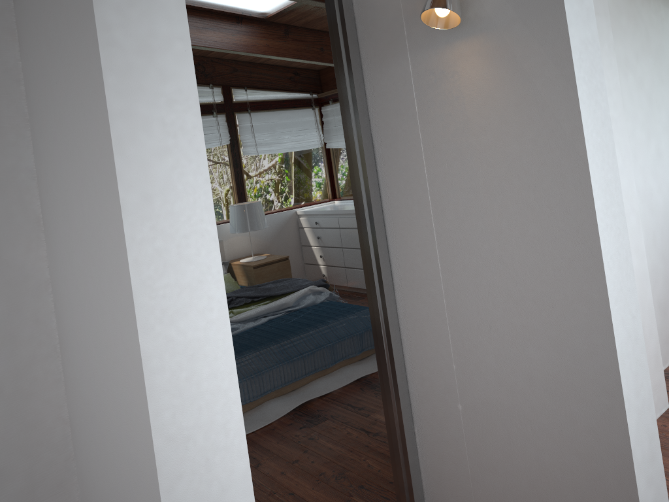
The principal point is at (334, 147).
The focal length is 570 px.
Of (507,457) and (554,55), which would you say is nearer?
(554,55)

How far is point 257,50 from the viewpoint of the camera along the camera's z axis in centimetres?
510

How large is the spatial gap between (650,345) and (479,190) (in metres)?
1.70

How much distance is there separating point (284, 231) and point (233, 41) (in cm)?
248

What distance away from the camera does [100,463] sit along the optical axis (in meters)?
1.13

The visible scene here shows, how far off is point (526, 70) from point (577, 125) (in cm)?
20

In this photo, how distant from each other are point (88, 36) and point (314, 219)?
18.3 ft

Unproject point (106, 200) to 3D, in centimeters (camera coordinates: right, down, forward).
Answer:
(-37, 9, 94)

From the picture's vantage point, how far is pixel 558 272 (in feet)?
5.05

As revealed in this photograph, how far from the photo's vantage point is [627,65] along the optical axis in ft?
10.8

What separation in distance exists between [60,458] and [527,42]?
5.00 ft

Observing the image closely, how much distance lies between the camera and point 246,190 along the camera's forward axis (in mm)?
6445

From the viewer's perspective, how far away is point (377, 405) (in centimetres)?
327

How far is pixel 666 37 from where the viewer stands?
12.1 feet

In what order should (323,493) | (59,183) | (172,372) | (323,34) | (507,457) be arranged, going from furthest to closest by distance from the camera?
(323,34)
(323,493)
(507,457)
(59,183)
(172,372)

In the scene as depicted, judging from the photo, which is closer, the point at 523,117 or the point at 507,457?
the point at 523,117

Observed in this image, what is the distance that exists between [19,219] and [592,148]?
139 cm

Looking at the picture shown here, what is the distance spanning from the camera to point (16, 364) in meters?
1.25

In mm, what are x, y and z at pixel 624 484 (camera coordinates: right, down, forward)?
(740, 860, 1455)

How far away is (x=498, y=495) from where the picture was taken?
69.7 inches

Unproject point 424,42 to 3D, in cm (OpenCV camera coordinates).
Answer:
(29, -33, 182)

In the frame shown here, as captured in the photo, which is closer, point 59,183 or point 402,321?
point 59,183

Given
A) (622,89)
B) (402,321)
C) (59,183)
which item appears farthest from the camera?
(622,89)
